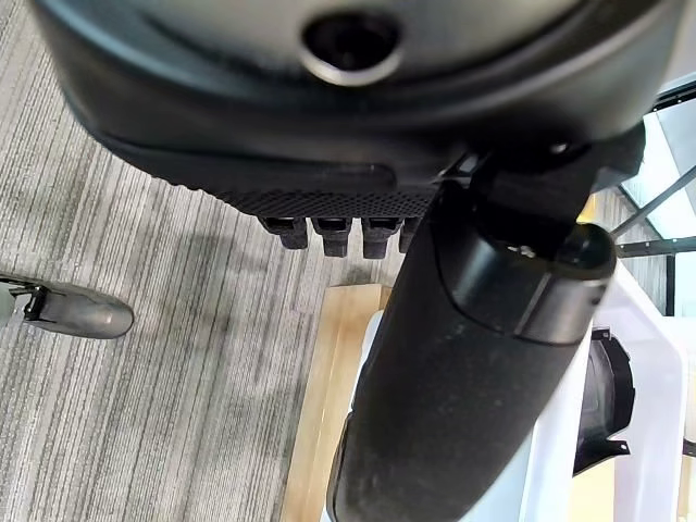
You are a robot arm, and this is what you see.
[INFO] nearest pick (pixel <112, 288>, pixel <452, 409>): Pixel <452, 409>
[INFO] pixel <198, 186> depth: 2.9 in
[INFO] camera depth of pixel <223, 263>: 21.4 in
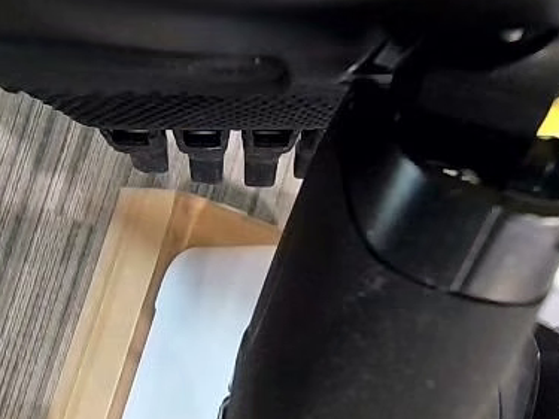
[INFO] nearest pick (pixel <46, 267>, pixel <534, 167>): Pixel <534, 167>
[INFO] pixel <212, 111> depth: 4.0 in
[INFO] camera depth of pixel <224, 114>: 4.0 in
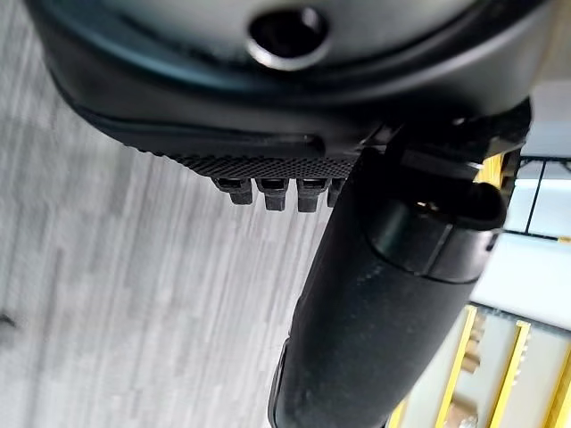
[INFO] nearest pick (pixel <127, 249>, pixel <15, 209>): Pixel <15, 209>
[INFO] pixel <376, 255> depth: 2.6 in
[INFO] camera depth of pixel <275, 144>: 2.6 in
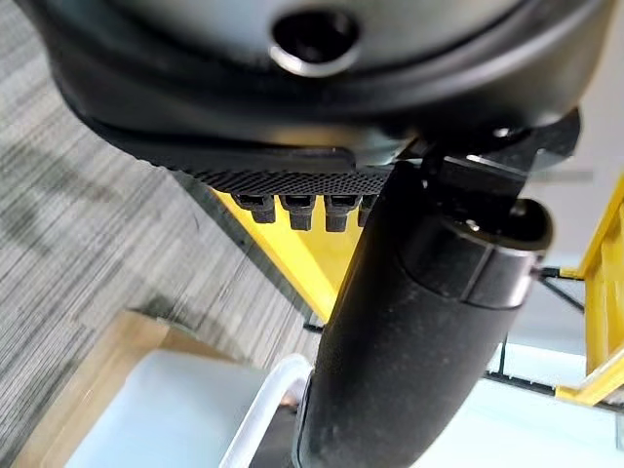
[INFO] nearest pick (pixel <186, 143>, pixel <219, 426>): Pixel <186, 143>
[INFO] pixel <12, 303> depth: 19.1 in
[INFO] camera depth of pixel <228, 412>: 16.1 in
